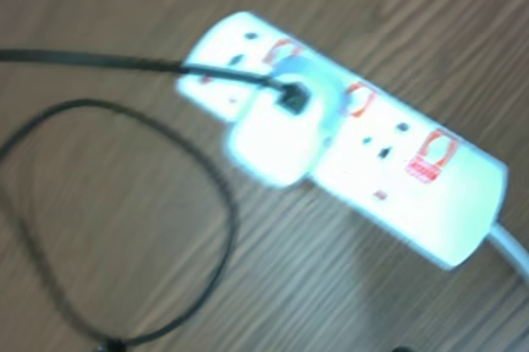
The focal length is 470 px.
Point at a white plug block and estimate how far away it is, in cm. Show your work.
Position in the image: (395, 165)
Opposite edges: (189, 56), (488, 232)
Apparent span = sqrt((488 - 189)^2 + (232 - 56)^2) = 347 px
Real span: about 20.8 cm
Distance from the camera = focal length * real span / apparent span = 470 * 20.8 / 347 = 28.2 cm
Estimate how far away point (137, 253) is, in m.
0.334
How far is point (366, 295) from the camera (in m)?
0.297
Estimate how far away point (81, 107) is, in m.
0.346
